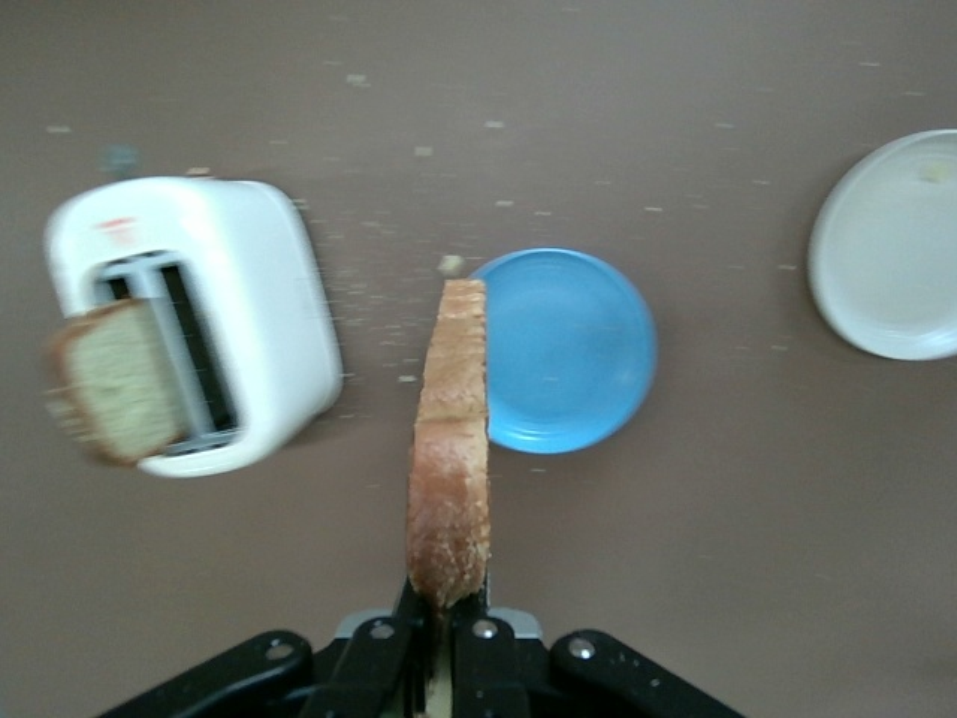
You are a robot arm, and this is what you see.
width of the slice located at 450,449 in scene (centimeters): 1.9
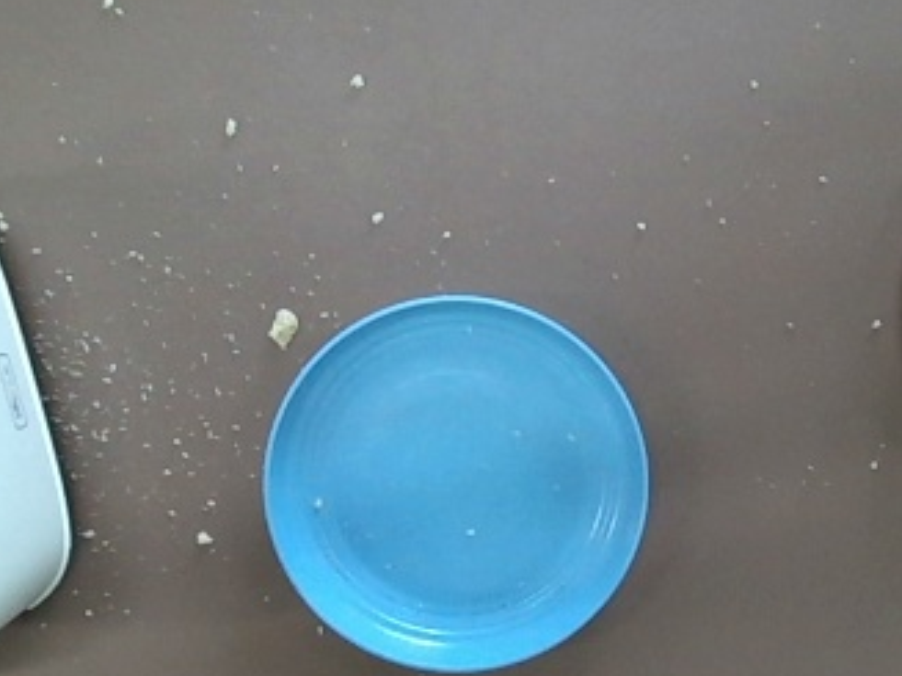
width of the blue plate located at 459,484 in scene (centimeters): 19.9
